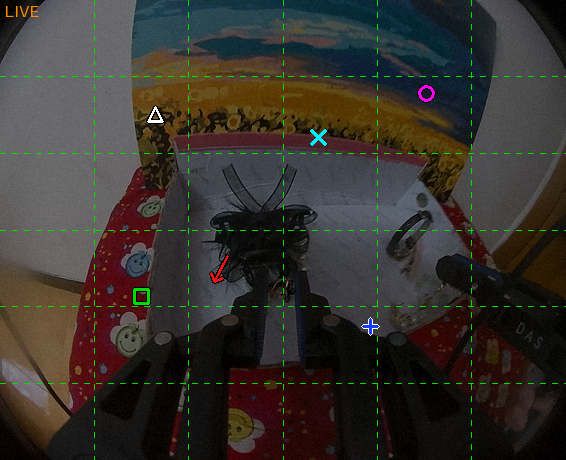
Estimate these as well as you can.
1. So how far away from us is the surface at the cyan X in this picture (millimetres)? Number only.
180
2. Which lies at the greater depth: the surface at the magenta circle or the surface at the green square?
surface at the magenta circle
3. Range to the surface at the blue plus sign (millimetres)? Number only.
157
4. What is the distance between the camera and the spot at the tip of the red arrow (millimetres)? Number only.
170
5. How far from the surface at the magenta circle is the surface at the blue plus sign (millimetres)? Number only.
277
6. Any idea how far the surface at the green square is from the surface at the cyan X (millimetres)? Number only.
208
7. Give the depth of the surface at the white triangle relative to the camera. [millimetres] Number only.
180
